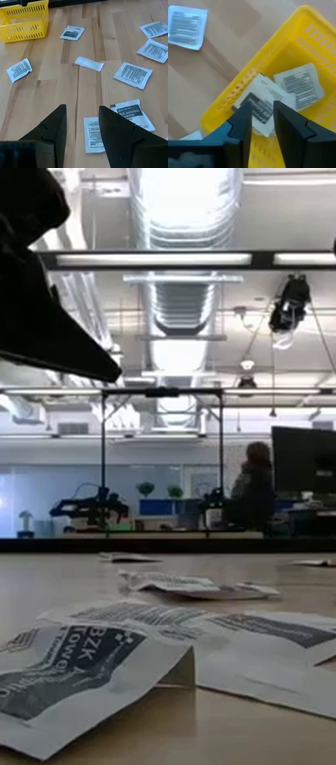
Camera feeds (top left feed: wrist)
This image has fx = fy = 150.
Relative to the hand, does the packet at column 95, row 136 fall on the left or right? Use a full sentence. To center on the packet at column 95, row 136, the arm must translate right.
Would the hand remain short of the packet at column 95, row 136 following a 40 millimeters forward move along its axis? yes
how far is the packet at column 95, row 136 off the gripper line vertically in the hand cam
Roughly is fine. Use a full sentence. In the end effector frame, the vertical misalignment between the approach axis and the packet at column 95, row 136 is 93 millimeters down.
